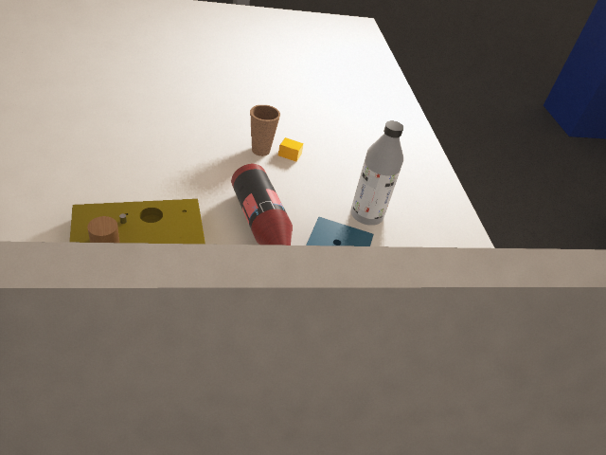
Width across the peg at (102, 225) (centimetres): 4.1
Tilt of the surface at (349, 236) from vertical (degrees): 90
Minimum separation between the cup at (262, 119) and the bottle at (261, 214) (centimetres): 9.8
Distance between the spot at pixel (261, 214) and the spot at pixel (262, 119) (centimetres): 23.0
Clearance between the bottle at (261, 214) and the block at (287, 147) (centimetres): 11.1
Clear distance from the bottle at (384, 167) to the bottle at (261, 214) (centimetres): 13.5
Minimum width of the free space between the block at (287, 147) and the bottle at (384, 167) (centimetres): 15.3
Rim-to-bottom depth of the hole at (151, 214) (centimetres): 1.6
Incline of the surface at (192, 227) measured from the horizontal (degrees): 0
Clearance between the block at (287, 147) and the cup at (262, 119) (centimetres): 1.5
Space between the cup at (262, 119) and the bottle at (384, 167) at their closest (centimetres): 19.6
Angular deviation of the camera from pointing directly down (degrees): 47
